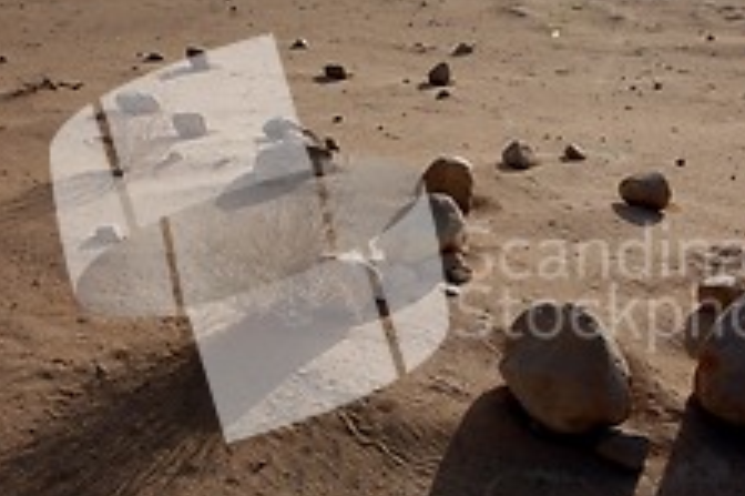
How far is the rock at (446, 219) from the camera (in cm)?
382.5
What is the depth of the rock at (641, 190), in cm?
452.0
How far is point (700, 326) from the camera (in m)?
3.419
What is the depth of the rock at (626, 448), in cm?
268.2
